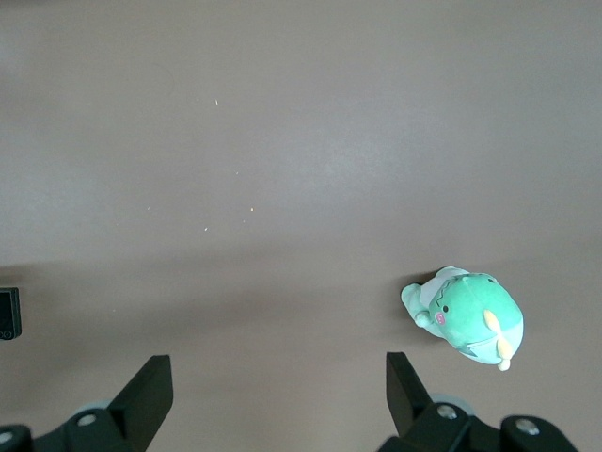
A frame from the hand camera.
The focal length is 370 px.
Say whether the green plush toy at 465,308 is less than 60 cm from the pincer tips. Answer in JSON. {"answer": true}
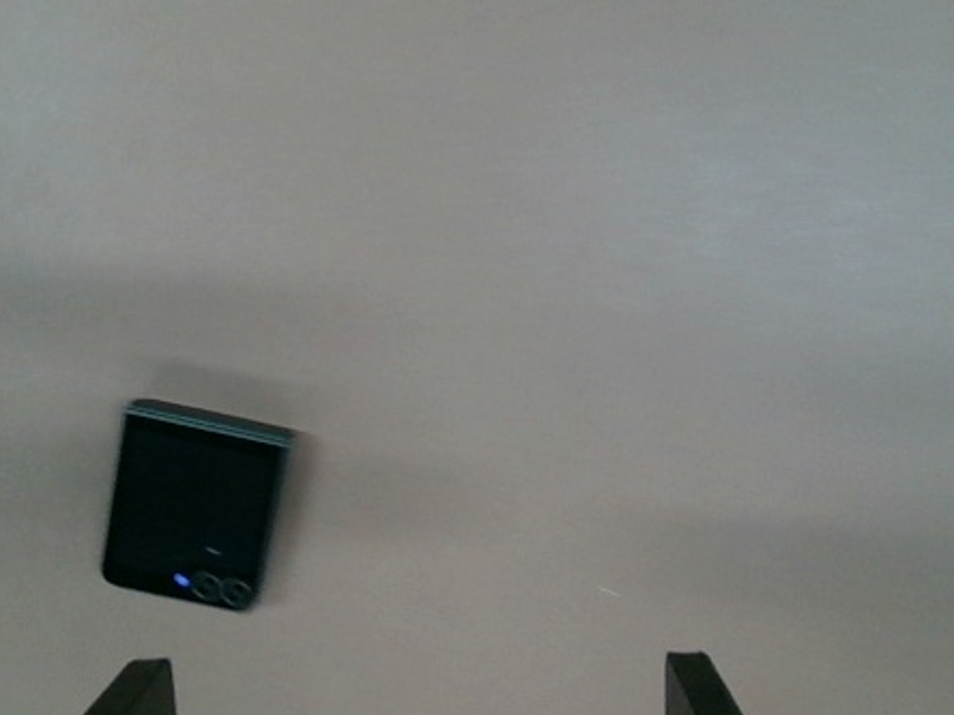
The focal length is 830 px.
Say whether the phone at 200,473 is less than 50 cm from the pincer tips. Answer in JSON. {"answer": true}
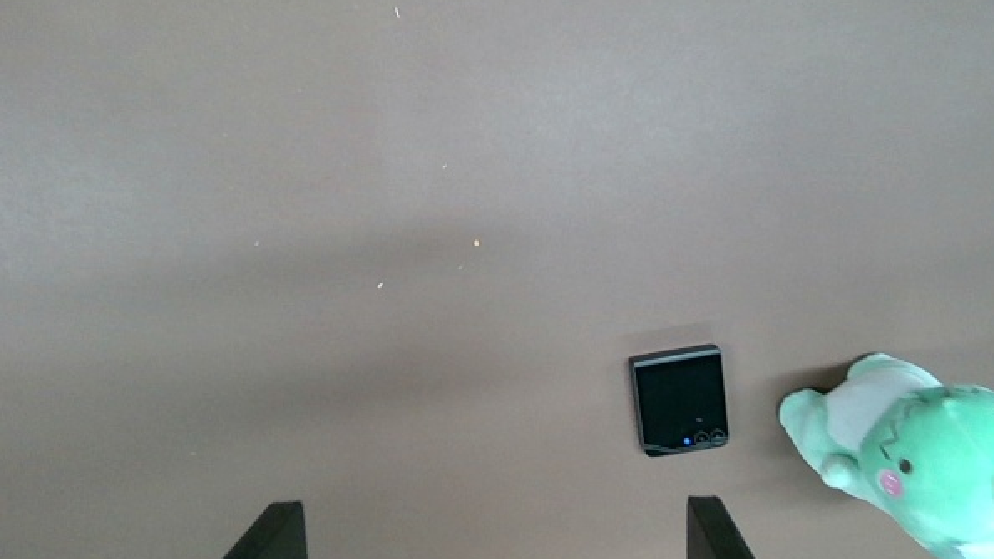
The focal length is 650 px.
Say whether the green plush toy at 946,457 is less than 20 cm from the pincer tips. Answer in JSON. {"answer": false}
